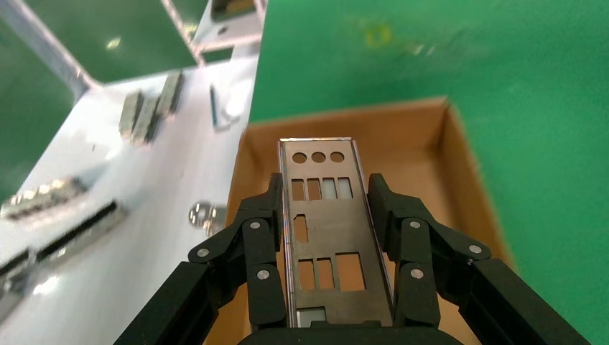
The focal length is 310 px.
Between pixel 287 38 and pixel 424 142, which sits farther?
pixel 287 38

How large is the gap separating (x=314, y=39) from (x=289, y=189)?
330mm

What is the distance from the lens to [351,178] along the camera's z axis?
0.169m

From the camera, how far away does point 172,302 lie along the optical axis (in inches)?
3.36

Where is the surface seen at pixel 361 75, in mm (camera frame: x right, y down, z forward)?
(67, -120, 371)

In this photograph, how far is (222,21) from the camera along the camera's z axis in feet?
4.607

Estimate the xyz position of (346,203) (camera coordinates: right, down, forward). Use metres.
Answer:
(0.021, 0.014, 0.159)

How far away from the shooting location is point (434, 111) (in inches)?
10.16

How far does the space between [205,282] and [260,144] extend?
20.5 centimetres

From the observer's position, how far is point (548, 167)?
0.260 m

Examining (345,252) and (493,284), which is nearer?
(493,284)

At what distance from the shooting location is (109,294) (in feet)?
1.331

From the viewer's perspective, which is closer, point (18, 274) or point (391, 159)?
point (391, 159)

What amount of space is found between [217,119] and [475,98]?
40.0 centimetres

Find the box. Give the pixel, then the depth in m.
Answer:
(459, 173), 0.243 m

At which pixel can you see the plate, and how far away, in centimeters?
[325, 215], 15.5 centimeters

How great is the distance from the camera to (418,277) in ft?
0.306

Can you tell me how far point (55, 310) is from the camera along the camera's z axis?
1.348 ft

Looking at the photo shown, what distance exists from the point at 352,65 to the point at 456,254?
32.1cm
